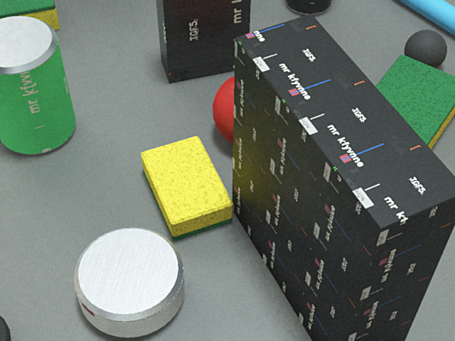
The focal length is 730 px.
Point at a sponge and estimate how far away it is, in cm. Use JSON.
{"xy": [186, 188], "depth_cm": 62.2}
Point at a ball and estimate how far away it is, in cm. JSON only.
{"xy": [426, 47], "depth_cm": 72.5}
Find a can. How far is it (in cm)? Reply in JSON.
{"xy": [33, 87], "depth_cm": 61.6}
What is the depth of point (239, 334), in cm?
56.6
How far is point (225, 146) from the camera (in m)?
0.690
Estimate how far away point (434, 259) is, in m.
0.458
